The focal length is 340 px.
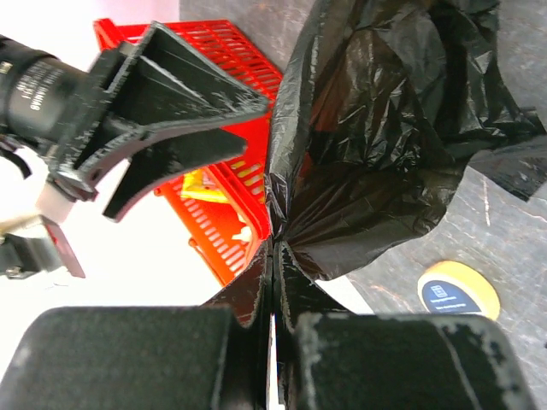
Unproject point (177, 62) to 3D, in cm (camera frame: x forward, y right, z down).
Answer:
(20.0, -6.1, -8.6)

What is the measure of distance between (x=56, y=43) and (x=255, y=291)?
2.876ft

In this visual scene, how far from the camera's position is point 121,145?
0.565ft

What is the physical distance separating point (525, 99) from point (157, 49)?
1.130ft

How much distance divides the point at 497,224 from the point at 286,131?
0.380 meters

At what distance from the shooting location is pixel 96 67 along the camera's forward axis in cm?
19.1

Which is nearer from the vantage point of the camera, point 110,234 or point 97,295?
point 97,295

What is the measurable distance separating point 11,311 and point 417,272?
718 millimetres

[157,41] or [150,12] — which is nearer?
[157,41]

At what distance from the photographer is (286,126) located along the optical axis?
0.150m

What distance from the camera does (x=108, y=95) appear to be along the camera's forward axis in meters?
0.172

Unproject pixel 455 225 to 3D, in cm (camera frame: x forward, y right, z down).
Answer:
(46.2, 24.6, 2.6)

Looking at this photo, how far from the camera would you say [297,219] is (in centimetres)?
16.8

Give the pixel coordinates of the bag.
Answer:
[385,128]

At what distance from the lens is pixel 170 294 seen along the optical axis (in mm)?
672

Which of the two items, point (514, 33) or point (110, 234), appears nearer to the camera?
point (514, 33)

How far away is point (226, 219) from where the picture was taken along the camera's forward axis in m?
0.714

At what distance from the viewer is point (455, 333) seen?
0.106 ft
